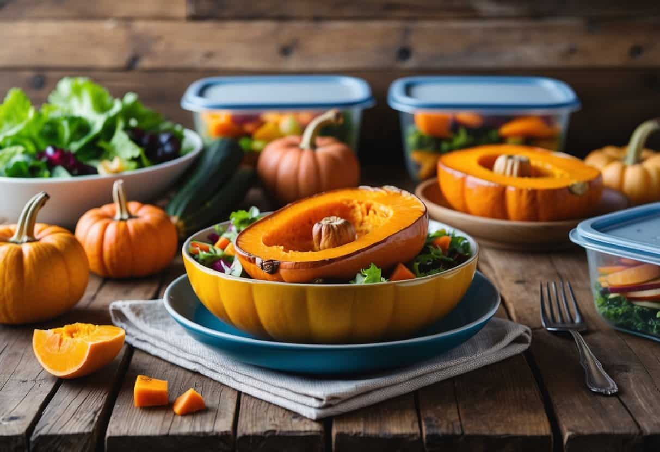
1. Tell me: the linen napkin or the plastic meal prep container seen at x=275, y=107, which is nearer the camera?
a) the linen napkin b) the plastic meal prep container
a) the linen napkin
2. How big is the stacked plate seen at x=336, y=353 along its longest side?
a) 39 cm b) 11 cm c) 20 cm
c) 20 cm
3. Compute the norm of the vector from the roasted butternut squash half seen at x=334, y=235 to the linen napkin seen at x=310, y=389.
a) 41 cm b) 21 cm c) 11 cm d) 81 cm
c) 11 cm
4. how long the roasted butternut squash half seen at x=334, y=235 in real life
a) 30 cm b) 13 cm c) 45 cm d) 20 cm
b) 13 cm
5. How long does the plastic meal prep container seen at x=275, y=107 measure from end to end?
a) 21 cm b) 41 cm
a) 21 cm
